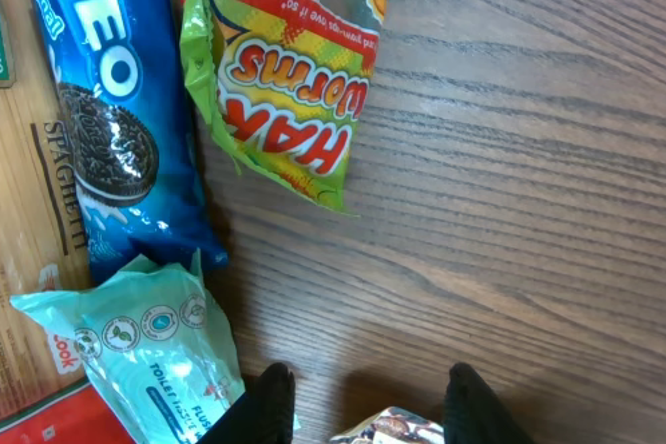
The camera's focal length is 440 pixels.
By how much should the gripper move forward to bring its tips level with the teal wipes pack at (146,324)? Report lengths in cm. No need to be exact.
7

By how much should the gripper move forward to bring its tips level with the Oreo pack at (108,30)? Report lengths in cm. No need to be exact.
10

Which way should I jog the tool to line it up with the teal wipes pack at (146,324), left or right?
left

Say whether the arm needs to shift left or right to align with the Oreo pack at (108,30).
left

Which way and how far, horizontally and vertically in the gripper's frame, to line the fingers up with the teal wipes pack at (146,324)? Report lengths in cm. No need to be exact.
9 to the left, 4 down

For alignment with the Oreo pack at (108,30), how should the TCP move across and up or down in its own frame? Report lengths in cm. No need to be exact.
9 to the left, 7 up

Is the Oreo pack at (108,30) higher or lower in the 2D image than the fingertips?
higher

